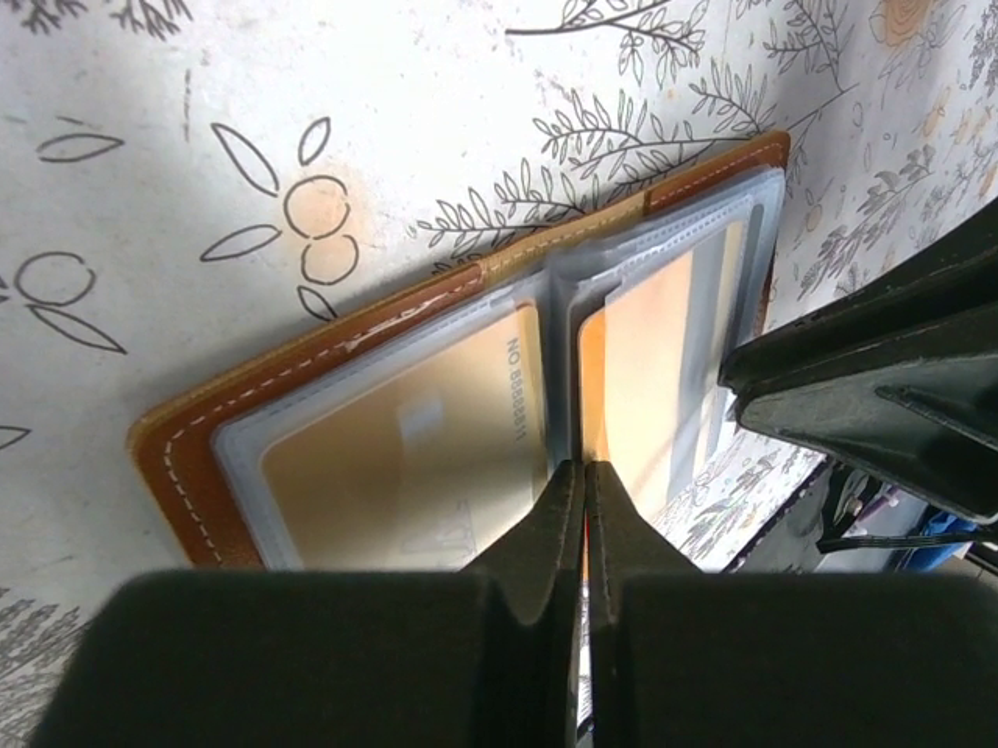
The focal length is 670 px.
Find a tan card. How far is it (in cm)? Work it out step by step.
Location: (404, 479)
Edge pixels: (293, 544), (543, 406)
Size in pixels = sqrt((543 - 293)^2 + (544 - 406)^2) = 286 px
Actual size: about 5.4 cm
Depth = focal length * actual size / size in pixels = 670 * 5.4 / 286 = 12.7 cm
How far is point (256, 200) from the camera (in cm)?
8.7
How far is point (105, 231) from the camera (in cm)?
7.6
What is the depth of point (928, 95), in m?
0.247
